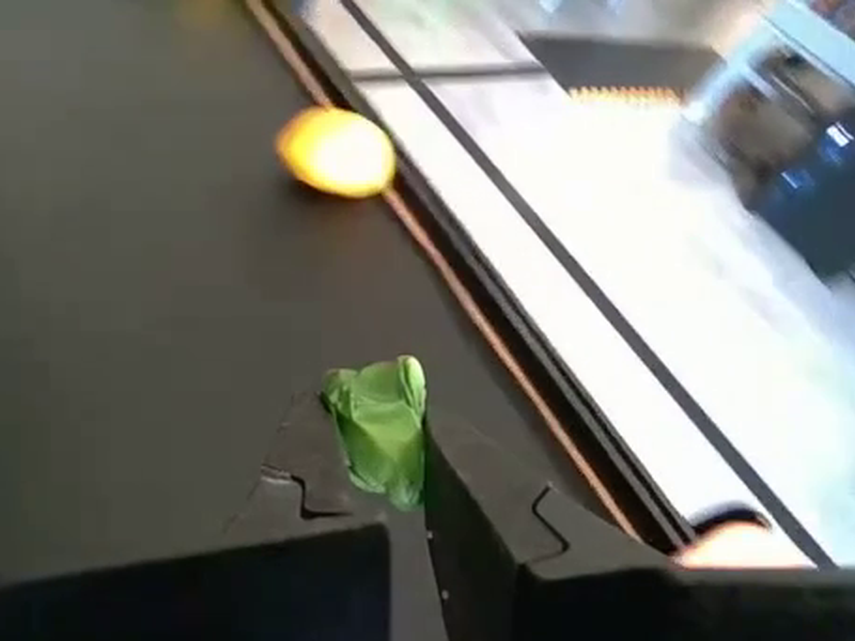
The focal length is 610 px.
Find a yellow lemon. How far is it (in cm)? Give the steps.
Pixel: (333, 147)
Endpoints: (286, 126), (390, 178)
Span in pixels = sqrt((390 - 286)**2 + (178 - 126)**2) = 116 px
Physical span ~ 8.4 cm
Depth = focal length * physical span / span in pixels = 610 * 8.4 / 116 = 44.2 cm
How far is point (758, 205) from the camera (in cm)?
257.1
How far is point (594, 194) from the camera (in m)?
2.206
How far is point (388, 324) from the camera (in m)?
0.409
